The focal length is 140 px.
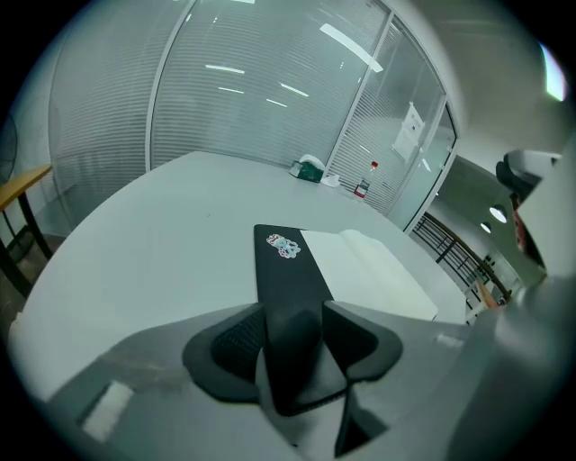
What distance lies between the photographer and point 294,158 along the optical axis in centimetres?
76.7

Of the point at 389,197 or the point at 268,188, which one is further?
the point at 389,197

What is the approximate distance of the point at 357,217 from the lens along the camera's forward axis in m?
0.426

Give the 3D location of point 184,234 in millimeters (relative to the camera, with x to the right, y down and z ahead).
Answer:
(-129, 3, 142)

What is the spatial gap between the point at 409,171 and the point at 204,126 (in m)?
1.776

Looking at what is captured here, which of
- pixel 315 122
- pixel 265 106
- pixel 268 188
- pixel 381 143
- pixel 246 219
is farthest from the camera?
pixel 381 143

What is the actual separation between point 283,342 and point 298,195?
0.363 metres

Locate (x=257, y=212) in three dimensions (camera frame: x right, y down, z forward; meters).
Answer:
(-0.058, -0.034, 0.237)

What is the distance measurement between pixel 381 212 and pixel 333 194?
1.124m

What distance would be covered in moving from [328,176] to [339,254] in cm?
83.8

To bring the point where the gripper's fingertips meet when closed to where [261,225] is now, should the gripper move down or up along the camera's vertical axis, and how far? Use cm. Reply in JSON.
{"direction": "up", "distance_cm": 6.3}

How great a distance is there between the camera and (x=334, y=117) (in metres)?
0.654

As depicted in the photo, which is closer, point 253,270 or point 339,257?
point 253,270

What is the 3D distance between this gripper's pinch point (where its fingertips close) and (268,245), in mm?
80

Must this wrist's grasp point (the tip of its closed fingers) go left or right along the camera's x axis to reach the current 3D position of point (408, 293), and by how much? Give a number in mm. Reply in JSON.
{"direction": "right", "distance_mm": 184}

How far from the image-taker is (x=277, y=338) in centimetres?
9.1

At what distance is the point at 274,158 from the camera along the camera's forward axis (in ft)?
2.396

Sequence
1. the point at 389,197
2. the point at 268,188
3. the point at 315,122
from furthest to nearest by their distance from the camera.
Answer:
the point at 389,197 → the point at 315,122 → the point at 268,188

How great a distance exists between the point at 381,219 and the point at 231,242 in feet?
2.091

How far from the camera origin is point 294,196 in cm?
37.8

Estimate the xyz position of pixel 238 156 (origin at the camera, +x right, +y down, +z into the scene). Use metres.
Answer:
(-0.289, -0.417, 0.663)

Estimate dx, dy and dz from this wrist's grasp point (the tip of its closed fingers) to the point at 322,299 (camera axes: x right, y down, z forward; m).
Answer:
(0.025, 0.016, 0.019)

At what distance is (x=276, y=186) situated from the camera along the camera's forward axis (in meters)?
0.402

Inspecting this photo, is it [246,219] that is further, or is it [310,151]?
[310,151]

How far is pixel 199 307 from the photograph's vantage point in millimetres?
90

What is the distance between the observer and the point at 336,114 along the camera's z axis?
0.645 metres

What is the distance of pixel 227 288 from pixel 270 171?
562 millimetres
